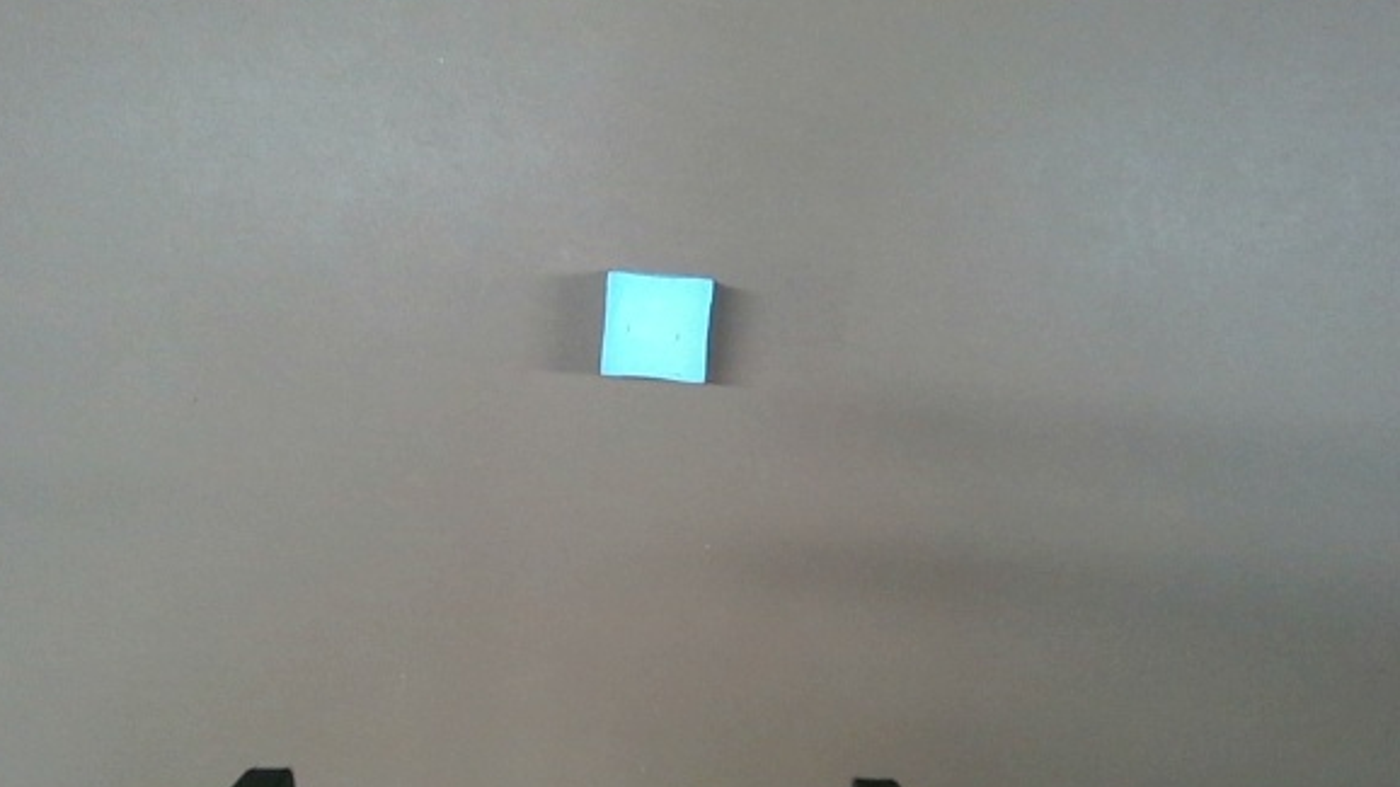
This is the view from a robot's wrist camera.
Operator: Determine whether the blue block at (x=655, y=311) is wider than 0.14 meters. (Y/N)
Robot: N
